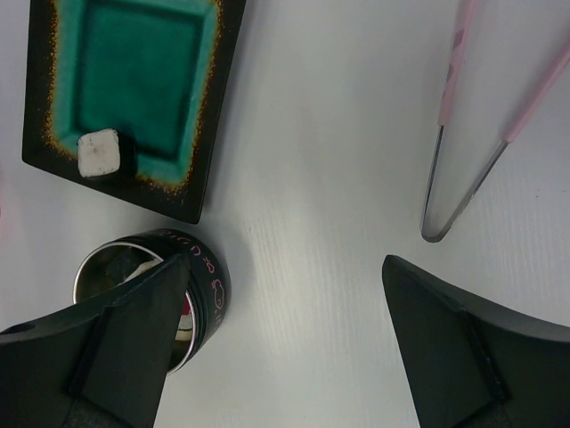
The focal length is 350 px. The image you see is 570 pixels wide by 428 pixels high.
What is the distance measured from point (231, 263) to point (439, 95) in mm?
218

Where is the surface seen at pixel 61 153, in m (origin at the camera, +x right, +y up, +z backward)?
(-0.219, 0.062, -0.333)

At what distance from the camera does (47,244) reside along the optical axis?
378mm

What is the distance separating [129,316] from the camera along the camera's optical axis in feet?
0.310

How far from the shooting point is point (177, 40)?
28.9 cm

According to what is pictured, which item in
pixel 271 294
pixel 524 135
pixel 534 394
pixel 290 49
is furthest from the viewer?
pixel 271 294

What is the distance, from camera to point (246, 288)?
0.318 m

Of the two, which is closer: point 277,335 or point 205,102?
point 205,102

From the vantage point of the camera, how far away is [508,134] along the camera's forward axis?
239 millimetres

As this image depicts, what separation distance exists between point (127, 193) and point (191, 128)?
0.279 feet

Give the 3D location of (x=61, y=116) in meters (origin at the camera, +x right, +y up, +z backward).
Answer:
(-0.217, 0.097, -0.330)

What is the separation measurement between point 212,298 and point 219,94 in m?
0.163

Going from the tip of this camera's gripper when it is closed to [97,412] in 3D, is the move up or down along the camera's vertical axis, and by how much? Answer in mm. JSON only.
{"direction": "down", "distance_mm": 25}

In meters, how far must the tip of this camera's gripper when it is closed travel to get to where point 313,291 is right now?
0.159

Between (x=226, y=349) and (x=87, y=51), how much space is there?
12.01 inches

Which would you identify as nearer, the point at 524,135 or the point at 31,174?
the point at 524,135

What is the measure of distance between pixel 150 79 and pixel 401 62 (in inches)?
8.22

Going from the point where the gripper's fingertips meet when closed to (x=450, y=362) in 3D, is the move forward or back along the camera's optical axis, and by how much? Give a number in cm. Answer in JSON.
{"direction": "back", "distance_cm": 6.0}

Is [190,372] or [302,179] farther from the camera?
[190,372]

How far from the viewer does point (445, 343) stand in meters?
0.091

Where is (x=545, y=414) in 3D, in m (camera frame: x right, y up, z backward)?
(0.045, -0.034, -0.060)

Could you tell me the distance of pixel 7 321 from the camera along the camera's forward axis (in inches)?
16.37

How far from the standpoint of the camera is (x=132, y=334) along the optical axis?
0.096 metres

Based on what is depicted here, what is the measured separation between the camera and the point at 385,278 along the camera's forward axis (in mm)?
149

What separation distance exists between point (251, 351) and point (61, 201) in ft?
0.824

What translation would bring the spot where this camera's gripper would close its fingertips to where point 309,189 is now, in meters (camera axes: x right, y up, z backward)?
(0.019, 0.043, -0.138)

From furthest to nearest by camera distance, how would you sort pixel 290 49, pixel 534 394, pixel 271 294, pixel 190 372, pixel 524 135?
pixel 190 372, pixel 271 294, pixel 290 49, pixel 524 135, pixel 534 394
